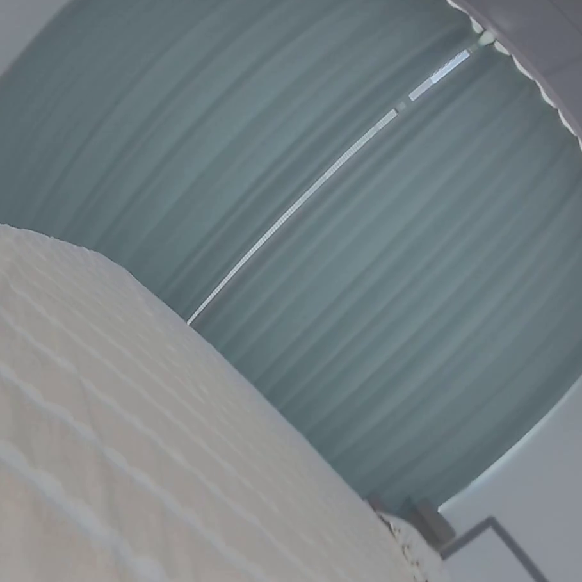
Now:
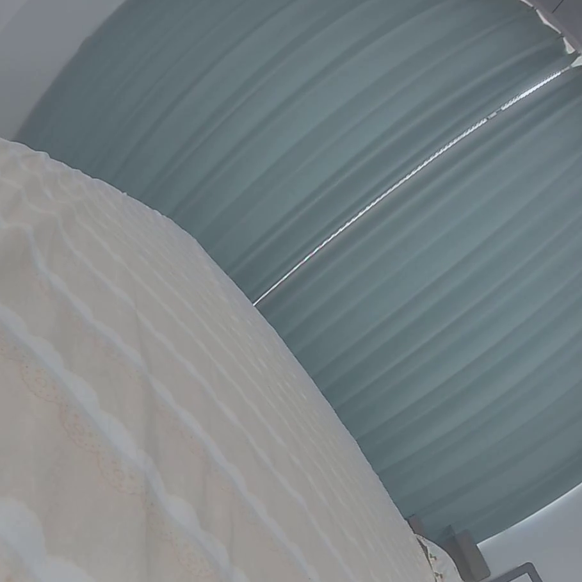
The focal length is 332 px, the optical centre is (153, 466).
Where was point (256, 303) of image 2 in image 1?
[191, 321]
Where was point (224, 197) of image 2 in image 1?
[148, 220]
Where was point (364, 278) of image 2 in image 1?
[291, 280]
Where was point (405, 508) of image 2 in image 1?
[364, 488]
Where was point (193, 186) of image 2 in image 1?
[116, 213]
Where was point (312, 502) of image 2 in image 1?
[266, 518]
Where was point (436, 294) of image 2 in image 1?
[361, 284]
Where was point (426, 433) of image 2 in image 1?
[371, 415]
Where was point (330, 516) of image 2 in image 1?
[285, 526]
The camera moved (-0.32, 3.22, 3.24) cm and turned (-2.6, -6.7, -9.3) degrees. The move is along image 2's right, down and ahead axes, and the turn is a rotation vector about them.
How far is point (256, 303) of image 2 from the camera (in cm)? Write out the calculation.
Same point in image 1: (191, 321)
Lens distortion: too large to triangulate
Depth ≈ 133.7 cm
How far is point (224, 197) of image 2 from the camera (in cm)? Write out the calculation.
Same point in image 1: (148, 220)
Lens distortion: too large to triangulate
Depth ≈ 118.2 cm
